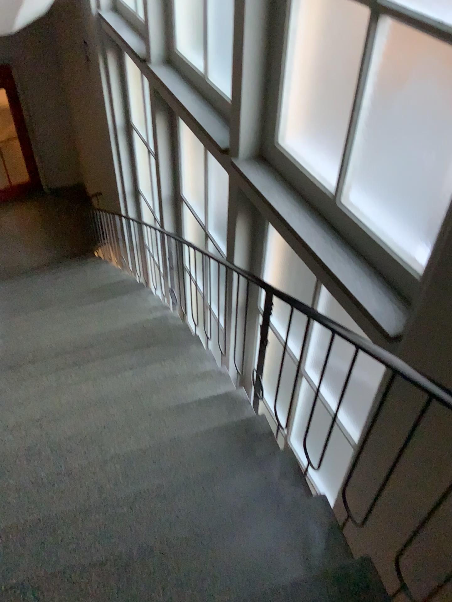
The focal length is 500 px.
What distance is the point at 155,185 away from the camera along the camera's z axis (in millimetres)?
4844

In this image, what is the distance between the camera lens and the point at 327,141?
238 centimetres

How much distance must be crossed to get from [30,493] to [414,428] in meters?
1.73

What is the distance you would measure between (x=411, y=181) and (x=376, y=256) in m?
0.42

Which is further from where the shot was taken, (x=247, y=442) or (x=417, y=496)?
(x=247, y=442)

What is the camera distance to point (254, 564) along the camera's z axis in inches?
70.7

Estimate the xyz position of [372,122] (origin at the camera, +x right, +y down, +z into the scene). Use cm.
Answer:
(61, -71, 206)

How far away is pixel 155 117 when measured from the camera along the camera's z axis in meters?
4.44

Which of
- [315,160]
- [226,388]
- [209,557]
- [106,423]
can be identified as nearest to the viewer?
[209,557]

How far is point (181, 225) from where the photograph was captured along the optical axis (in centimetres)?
464

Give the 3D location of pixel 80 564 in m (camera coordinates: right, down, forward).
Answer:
(-0.53, 0.99, 1.84)

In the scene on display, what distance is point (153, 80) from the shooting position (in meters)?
4.10

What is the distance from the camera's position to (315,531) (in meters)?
1.92

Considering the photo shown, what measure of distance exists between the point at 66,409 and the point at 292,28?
2.56m

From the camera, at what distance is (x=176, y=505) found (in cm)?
216

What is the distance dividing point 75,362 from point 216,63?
2.49 m

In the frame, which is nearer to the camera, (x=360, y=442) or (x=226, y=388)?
(x=360, y=442)

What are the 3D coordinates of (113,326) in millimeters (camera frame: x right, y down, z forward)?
(-1053, 303, 4691)

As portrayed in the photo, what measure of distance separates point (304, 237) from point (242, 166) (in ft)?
2.40

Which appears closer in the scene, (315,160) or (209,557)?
(209,557)

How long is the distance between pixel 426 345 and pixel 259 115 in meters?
1.63

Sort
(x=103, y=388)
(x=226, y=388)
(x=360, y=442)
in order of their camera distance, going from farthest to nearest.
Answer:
(x=103, y=388) → (x=226, y=388) → (x=360, y=442)

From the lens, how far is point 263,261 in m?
3.27
